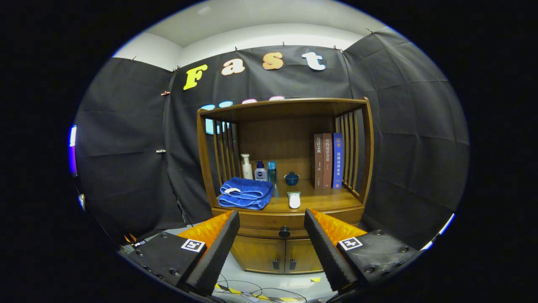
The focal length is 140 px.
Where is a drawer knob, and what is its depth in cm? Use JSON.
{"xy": [284, 231], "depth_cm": 38.5}
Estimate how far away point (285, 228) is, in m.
0.40
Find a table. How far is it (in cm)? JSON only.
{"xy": [332, 201], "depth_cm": 44.0}
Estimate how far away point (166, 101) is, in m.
1.03
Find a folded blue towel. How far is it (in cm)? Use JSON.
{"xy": [245, 194], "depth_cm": 46.1}
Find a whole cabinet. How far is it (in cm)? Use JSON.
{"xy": [283, 252], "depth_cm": 41.8}
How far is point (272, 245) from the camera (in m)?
0.42
